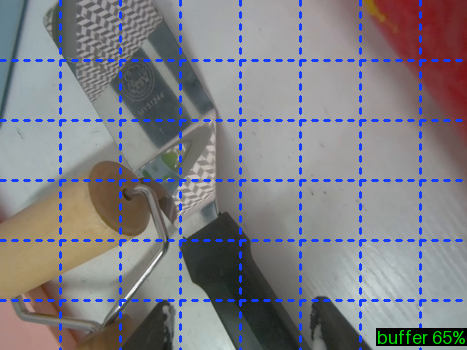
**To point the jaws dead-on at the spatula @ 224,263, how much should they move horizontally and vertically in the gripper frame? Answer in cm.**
left by 0.4 / up by 1.0

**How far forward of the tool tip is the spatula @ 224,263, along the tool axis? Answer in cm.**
1.2

